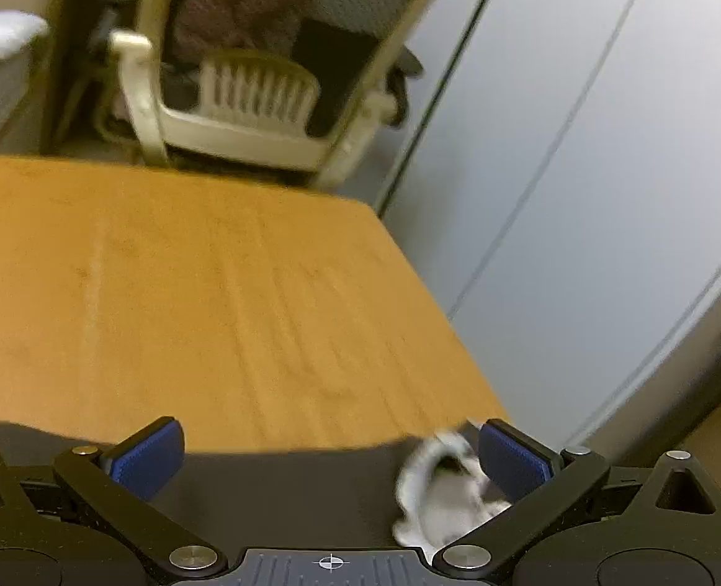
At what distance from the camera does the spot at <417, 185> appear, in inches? 42.2 inches
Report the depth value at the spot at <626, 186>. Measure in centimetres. 61.5 centimetres
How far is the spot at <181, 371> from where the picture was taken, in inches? 8.8 inches
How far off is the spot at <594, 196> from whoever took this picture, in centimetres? 66.8 centimetres
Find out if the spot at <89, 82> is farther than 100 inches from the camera no
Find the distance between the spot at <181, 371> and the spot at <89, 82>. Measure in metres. 1.415 metres
